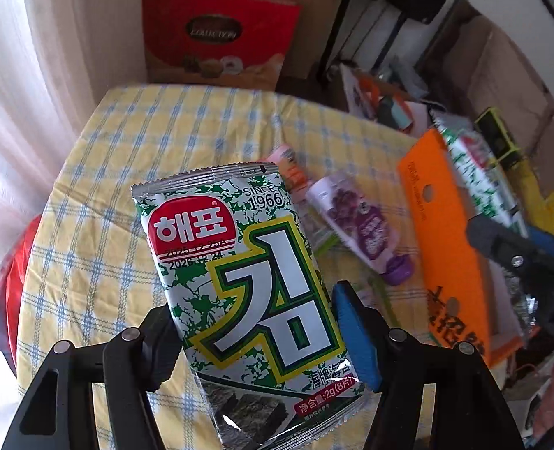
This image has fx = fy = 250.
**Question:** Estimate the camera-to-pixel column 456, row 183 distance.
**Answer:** 19.7 centimetres

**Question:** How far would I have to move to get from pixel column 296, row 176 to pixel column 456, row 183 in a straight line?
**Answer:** 15.8 centimetres

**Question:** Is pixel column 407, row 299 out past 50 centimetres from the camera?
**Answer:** no

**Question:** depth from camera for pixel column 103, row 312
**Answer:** 15.4 centimetres

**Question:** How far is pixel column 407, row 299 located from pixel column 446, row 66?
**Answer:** 99.5 centimetres

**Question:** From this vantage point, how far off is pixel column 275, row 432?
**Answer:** 8.0 centimetres

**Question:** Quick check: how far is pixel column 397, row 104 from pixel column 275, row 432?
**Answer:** 75.6 centimetres

